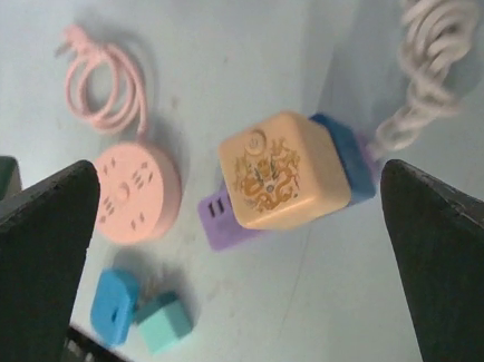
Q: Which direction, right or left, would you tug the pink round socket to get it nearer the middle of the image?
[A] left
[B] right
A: B
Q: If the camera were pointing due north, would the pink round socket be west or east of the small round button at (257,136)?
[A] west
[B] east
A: A
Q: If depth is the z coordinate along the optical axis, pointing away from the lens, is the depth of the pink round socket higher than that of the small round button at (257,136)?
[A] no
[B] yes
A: B
